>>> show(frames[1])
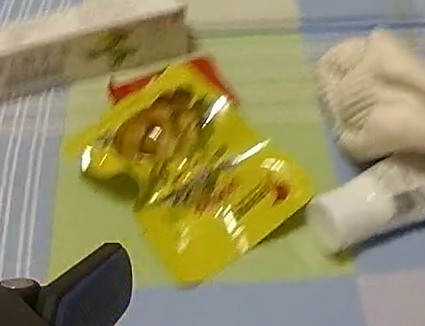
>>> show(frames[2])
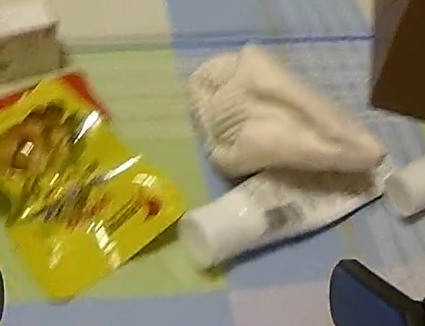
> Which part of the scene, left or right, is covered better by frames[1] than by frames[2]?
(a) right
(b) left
(b) left
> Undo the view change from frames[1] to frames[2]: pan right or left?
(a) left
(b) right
(a) left
